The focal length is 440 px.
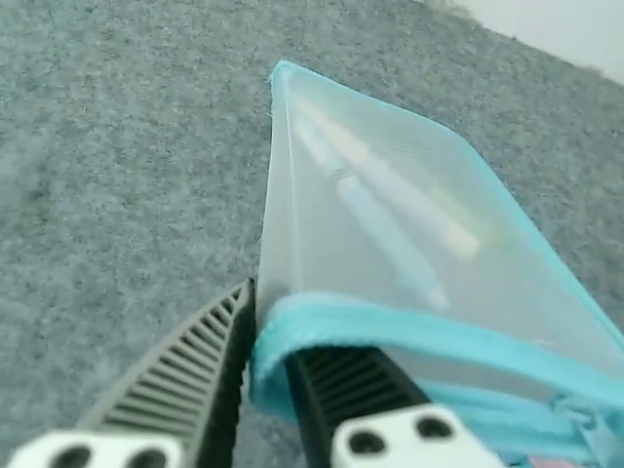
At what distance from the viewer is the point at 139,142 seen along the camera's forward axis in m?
0.24

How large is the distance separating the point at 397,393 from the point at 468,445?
1.7cm

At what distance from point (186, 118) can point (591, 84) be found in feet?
1.10

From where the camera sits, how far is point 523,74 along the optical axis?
35.4cm

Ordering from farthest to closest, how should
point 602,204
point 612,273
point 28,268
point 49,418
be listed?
point 602,204 > point 612,273 > point 28,268 > point 49,418

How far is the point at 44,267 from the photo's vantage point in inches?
7.76

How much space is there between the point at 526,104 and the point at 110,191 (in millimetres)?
300

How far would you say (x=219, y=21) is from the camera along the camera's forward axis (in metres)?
0.29

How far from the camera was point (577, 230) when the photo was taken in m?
0.29

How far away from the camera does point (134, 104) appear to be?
0.25 meters

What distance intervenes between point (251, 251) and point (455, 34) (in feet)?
0.84

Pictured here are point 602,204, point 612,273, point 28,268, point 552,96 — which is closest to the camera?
point 28,268

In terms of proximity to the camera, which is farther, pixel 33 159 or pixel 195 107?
pixel 195 107

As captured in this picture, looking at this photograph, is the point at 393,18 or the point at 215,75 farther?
the point at 393,18

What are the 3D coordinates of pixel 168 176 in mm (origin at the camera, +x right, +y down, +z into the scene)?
(-75, -31, 233)

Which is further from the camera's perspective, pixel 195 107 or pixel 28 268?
pixel 195 107

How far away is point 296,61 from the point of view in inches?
11.57

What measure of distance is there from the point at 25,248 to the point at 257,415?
5.04 inches

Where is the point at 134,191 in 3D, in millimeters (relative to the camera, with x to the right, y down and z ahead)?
(-90, -23, 224)

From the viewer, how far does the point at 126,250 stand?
21.0 cm

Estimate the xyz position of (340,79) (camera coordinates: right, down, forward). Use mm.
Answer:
(20, -106, 298)

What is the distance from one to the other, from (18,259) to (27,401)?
62 millimetres

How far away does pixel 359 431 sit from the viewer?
7.5 centimetres
